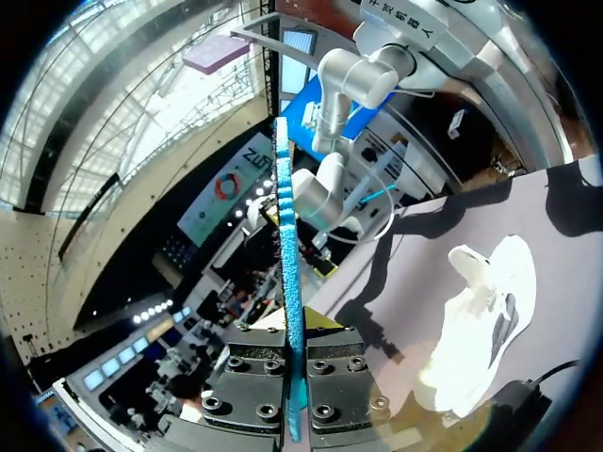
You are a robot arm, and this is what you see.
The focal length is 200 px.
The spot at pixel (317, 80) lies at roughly 4.6 ft from the camera.
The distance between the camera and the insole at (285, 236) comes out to 0.3 ft.
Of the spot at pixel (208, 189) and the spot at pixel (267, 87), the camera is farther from the spot at pixel (208, 189).
